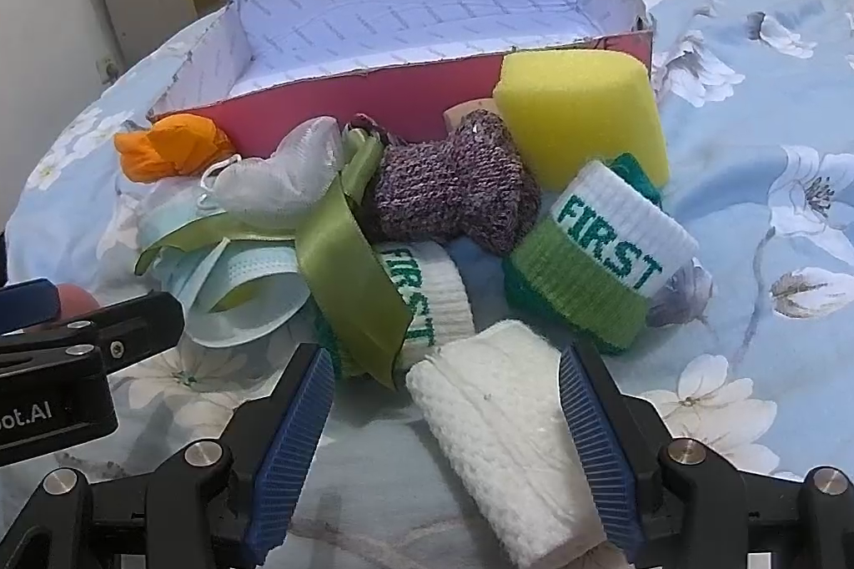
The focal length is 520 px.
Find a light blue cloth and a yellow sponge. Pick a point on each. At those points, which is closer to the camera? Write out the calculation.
Light blue cloth: pixel (853, 309), depth ≈ 14.9 cm
Yellow sponge: pixel (570, 106), depth ≈ 17.1 cm
Compare the depths: 14.9 < 17.1
Closer: light blue cloth
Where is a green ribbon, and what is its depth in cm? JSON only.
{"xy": [344, 272], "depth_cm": 15.9}
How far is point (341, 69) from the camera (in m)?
0.350
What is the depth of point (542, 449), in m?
0.118
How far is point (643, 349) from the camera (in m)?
0.165
